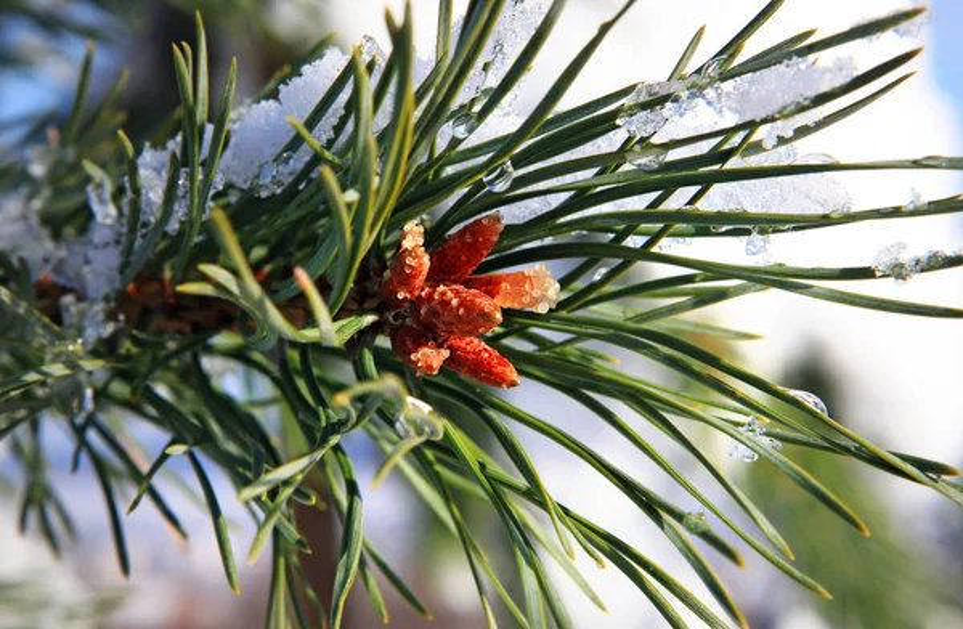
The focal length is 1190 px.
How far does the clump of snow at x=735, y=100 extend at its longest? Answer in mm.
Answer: 28
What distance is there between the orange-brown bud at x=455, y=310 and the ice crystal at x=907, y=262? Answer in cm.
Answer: 5.4
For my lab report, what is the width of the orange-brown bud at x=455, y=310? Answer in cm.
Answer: 0.6
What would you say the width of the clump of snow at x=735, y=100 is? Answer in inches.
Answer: 0.3
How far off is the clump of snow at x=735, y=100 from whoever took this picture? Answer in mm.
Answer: 137
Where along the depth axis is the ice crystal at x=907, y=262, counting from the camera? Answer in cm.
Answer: 13.9
